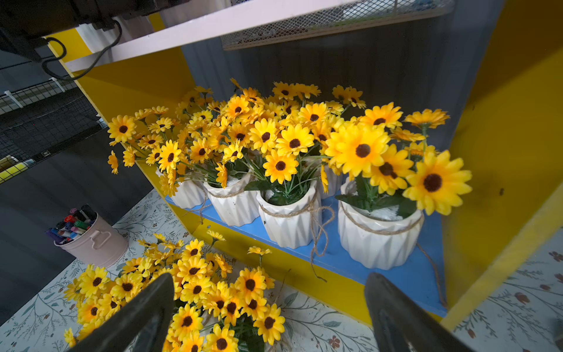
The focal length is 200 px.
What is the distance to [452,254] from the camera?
0.214 meters

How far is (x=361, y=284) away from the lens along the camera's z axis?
0.248m

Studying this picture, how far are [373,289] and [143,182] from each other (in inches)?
33.80

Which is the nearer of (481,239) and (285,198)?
(481,239)

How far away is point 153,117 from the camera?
35.2cm

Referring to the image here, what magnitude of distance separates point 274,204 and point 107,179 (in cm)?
67.0

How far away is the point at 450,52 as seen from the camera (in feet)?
1.244

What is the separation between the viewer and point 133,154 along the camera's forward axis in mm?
341

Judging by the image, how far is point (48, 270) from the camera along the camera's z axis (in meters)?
0.516

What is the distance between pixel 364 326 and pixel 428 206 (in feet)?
0.957

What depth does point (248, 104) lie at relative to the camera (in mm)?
283

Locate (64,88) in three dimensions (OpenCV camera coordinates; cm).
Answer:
(-54.3, -20.4, 51.4)

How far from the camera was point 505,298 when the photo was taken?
31.2 centimetres

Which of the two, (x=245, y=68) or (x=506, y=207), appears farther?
(x=245, y=68)

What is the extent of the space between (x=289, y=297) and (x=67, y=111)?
26.71 inches

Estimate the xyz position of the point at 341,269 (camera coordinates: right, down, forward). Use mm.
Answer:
(89, 117, 255)

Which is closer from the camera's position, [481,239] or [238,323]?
[481,239]
